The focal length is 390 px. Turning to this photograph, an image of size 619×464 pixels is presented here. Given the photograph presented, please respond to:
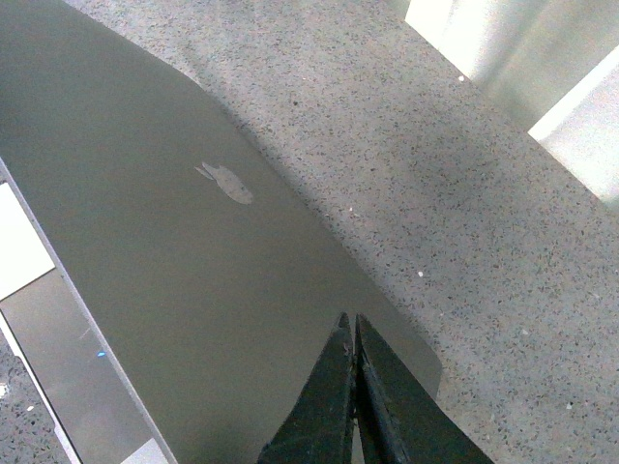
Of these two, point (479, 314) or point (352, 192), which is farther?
point (352, 192)

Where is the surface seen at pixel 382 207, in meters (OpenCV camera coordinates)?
(0.060, -0.024, 0.318)

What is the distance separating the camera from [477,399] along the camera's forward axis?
10.41 inches

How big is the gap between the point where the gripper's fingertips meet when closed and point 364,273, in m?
0.195

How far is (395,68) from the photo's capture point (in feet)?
1.245

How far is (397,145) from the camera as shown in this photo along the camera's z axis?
34.3 centimetres

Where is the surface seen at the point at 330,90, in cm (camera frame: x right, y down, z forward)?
(1.9, -13.8, 36.2)

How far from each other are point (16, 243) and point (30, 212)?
0.211 m

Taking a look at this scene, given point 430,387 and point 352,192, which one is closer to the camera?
point 430,387

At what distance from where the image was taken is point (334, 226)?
308 mm

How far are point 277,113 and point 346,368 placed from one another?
30.6 centimetres

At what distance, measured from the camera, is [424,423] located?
2.53 inches

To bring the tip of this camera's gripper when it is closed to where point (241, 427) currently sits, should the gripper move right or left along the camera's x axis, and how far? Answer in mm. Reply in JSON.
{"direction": "left", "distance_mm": 28}

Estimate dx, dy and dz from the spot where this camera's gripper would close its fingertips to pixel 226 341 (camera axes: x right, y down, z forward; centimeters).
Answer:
(-3.7, 1.4, 3.5)

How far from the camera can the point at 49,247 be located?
0.111 metres

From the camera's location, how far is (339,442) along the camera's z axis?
6.0 cm

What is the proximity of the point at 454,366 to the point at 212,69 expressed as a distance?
0.331 metres

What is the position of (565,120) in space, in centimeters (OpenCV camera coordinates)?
(21.7, -9.9, 32.3)

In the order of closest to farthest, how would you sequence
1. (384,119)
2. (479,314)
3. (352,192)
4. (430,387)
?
(430,387) → (479,314) → (352,192) → (384,119)

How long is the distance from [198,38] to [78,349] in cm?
30.1

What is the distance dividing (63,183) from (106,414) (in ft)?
0.580

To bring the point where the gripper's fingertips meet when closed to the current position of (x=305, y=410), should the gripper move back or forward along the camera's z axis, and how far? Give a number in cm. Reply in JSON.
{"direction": "back", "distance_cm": 3.4}

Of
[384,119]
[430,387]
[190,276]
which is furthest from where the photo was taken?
[384,119]

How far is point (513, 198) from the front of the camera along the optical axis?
0.330 metres

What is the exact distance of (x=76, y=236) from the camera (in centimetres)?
11.9

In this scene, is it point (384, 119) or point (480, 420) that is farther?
point (384, 119)

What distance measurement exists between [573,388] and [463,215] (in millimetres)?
148
